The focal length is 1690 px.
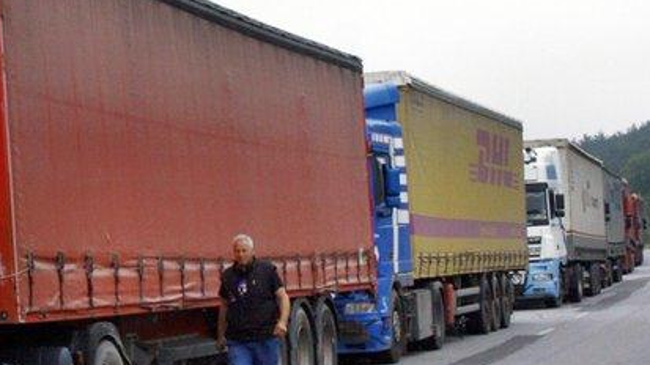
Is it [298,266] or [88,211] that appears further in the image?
[298,266]

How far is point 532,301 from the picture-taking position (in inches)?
1758

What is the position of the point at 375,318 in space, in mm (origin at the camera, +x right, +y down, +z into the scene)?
(670, 1826, 22822)

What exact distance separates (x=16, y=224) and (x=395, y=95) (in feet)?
47.5

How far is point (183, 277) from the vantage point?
14334mm

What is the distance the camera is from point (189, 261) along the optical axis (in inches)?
572

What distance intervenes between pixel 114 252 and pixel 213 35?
3.91m

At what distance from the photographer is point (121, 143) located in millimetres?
13061

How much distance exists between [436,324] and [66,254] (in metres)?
15.7

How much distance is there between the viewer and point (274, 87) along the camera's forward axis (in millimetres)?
17979

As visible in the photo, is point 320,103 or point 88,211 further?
point 320,103

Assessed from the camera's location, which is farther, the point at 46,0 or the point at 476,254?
the point at 476,254

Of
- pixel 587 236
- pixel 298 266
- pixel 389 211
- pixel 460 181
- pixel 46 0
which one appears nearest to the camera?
pixel 46 0

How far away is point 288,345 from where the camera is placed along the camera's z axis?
58.2 ft

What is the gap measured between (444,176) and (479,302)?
3944 millimetres

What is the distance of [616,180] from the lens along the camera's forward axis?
57431 mm

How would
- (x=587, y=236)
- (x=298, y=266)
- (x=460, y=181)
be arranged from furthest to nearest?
(x=587, y=236) > (x=460, y=181) > (x=298, y=266)

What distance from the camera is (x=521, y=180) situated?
3574 centimetres

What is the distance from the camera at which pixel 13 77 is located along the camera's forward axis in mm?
10833

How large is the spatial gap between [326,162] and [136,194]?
6.80 meters

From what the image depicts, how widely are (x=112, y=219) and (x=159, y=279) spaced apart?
120cm

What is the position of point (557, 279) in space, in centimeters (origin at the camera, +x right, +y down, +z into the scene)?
(544, 228, 4040)

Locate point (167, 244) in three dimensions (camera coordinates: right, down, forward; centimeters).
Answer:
(-130, 52, 1397)
